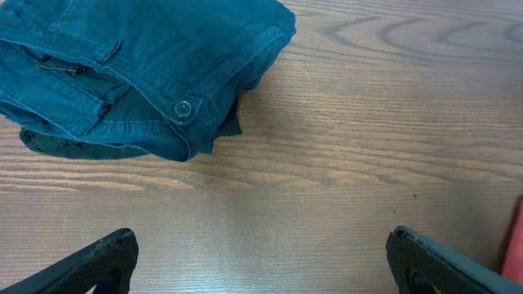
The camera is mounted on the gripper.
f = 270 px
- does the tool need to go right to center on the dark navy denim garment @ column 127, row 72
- nope
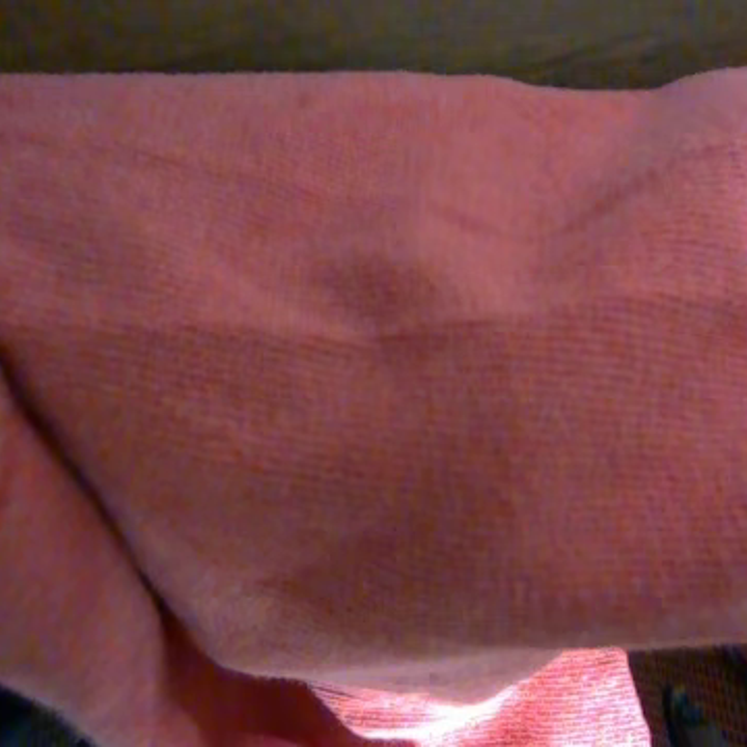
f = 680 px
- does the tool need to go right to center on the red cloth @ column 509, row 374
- yep
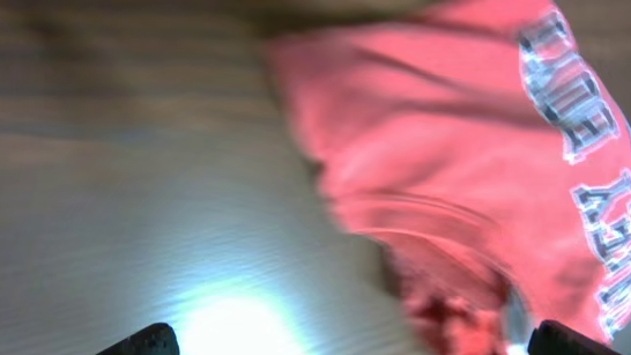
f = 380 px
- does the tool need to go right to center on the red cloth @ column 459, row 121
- yep
